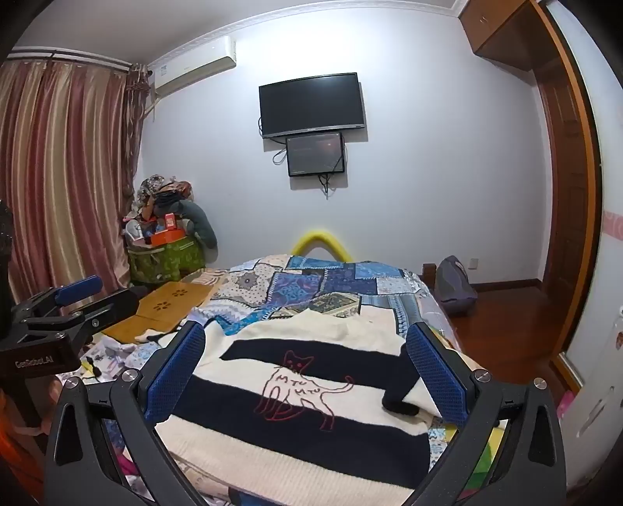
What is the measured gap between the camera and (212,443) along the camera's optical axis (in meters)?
0.226

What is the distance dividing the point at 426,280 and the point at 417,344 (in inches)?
44.95

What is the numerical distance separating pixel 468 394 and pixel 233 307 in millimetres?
838

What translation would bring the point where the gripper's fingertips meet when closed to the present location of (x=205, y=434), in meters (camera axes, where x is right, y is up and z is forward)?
(-0.135, -0.201, 0.109)

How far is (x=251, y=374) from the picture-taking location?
38.6 cm

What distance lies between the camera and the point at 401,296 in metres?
0.726

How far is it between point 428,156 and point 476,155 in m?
0.440

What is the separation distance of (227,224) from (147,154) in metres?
1.196

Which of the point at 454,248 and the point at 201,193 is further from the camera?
the point at 201,193

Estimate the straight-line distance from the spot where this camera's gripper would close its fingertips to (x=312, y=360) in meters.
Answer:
0.354

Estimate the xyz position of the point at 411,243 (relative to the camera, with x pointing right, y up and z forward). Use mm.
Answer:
(810, 119, 1691)

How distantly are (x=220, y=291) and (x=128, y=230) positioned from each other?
55.74 inches

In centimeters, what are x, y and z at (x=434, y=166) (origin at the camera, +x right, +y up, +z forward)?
(95.0, 67.5, 147.9)

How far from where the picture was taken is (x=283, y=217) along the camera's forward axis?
1.815 meters

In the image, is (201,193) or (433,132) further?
(201,193)

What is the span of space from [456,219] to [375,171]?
2.388ft

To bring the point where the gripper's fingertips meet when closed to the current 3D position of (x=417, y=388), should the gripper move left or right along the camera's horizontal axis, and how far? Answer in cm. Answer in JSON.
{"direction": "right", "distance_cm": 16.9}

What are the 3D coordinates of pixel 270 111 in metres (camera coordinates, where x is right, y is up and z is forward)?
(-0.245, 1.075, 1.512)

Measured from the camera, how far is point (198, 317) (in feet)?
2.443

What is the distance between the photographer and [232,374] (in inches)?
15.07

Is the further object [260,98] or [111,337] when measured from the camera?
[260,98]

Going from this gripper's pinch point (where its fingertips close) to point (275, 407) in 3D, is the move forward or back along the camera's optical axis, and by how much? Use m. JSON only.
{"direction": "forward", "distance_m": 0.173}

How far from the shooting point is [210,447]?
220mm

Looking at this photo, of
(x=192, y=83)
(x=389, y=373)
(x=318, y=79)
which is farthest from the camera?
(x=192, y=83)

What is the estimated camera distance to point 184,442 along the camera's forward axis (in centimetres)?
22.1

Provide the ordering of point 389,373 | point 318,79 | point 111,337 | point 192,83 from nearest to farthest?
1. point 389,373
2. point 111,337
3. point 318,79
4. point 192,83

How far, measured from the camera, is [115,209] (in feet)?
5.129
